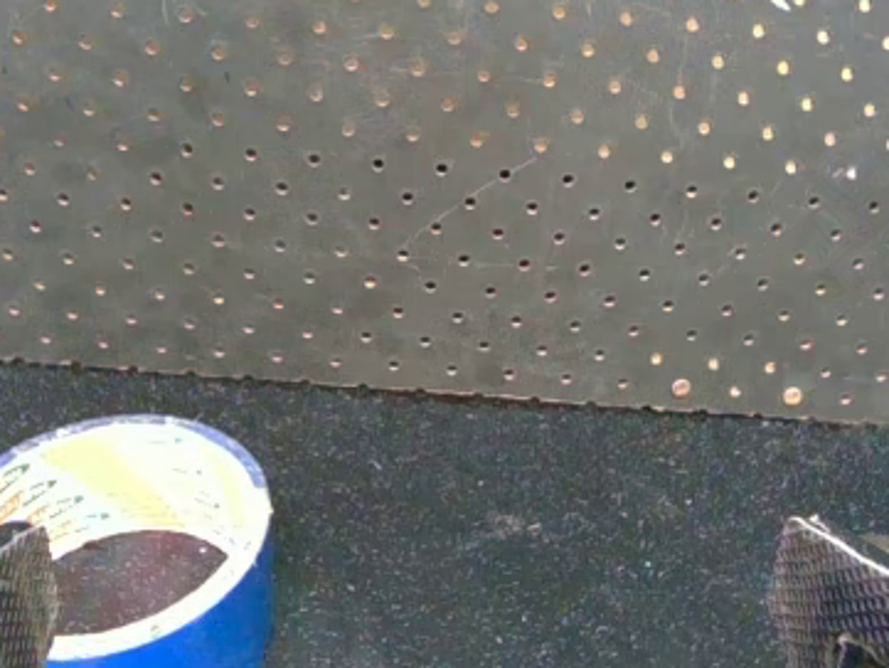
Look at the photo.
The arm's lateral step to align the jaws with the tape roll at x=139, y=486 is 4 in left.
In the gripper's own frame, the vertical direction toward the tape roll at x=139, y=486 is down.
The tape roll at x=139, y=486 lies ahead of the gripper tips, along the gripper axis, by 5 in.
